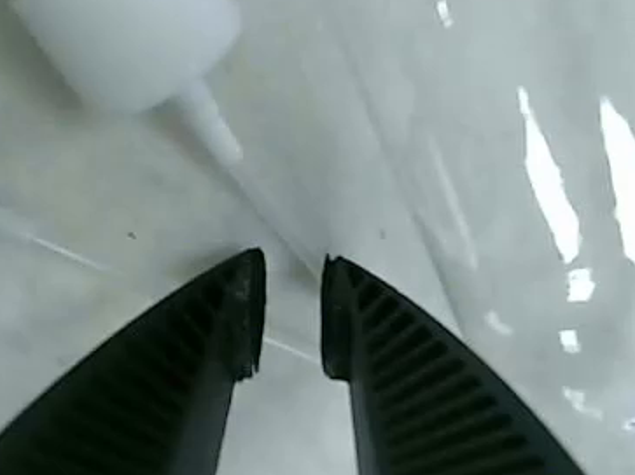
What's the camera depth reading for pixel (x=102, y=16)?
4.2 in
What's the additional depth of pixel (x=265, y=474) compared with pixel (x=102, y=217)?
0.8 in
Tell me the distance from the viewpoint to pixel (x=550, y=250).
5.5 in
